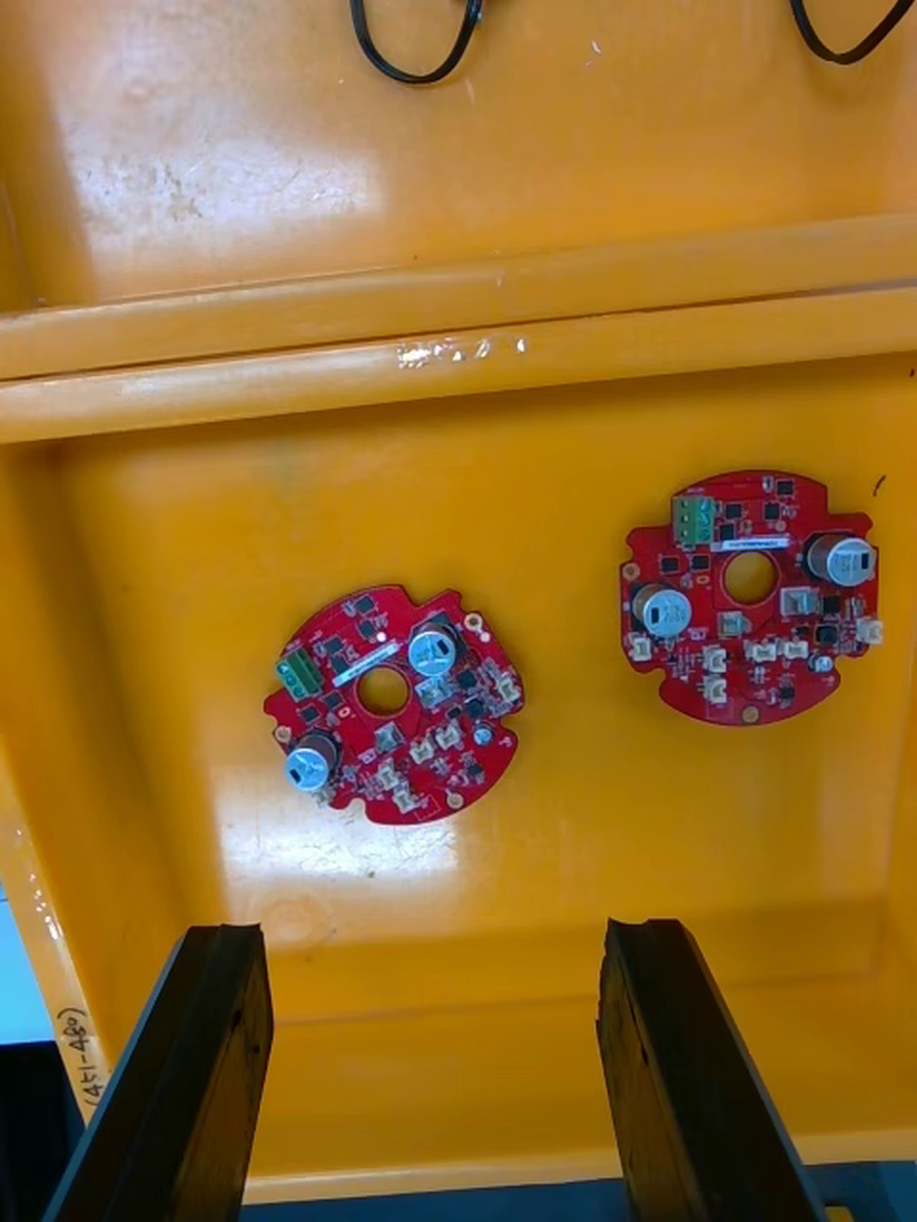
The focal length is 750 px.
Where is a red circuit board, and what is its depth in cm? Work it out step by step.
Location: (788, 652)
Opposite edges: (621, 598), (875, 598)
Apparent size = 875 - 621 = 254 px
Real size ~ 9.0 cm
Depth = focal length * real size / apparent size = 750 * 9.0 / 254 = 26.6 cm
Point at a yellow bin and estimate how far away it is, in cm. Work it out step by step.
Location: (180, 541)
Opposite edges: (458, 71), (458, 1184)
Apparent size = 1184 - 71 = 1113 px
Real size ~ 38.4 cm
Depth = focal length * real size / apparent size = 750 * 38.4 / 1113 = 25.9 cm
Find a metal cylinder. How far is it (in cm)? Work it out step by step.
Location: (830, 558)
Opposite edges: (841, 535), (841, 585)
Apparent size = 585 - 535 = 50 px
Real size ~ 1.6 cm
Depth = focal length * real size / apparent size = 750 * 1.6 / 50 = 24.0 cm
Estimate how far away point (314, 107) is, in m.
0.223
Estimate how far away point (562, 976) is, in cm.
33.1
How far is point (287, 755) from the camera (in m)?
0.281
